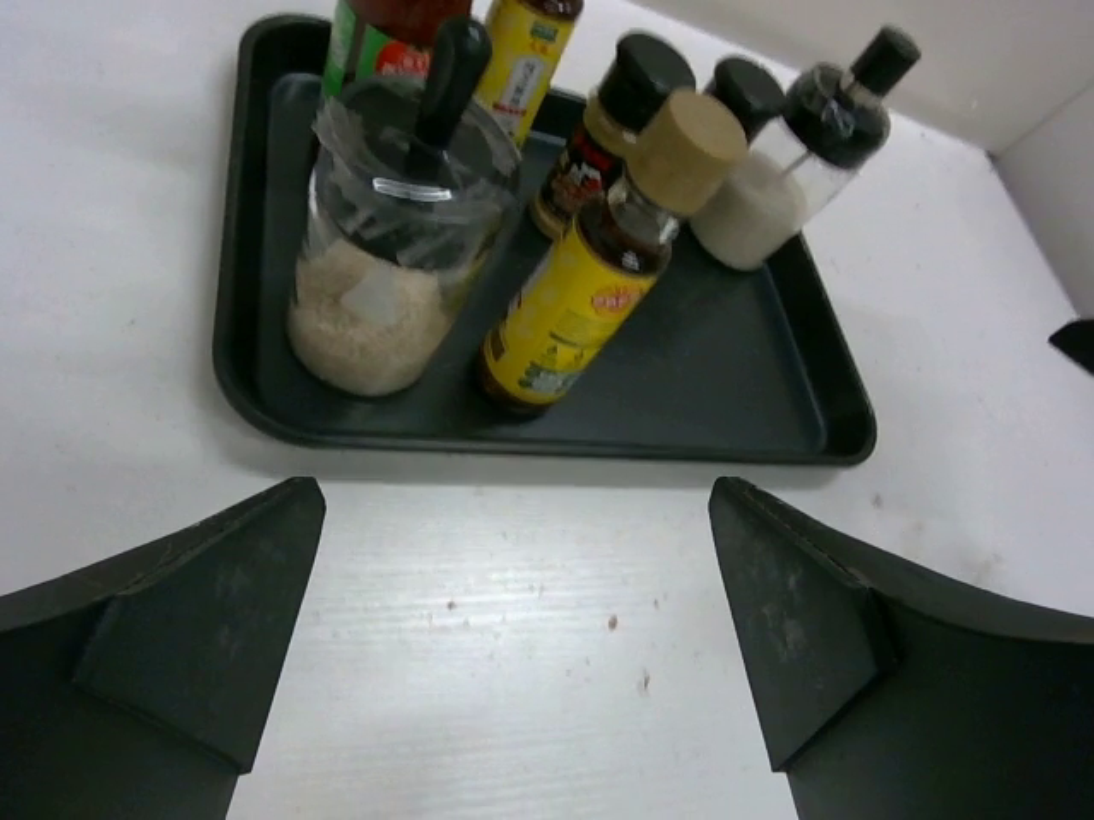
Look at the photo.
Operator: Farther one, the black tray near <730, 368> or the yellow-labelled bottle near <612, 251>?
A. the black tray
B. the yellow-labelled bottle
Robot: A
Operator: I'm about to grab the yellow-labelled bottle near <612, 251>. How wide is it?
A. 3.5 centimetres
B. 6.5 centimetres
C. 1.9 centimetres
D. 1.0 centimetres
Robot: A
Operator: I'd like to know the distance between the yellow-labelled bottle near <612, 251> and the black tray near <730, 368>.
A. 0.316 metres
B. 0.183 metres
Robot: B
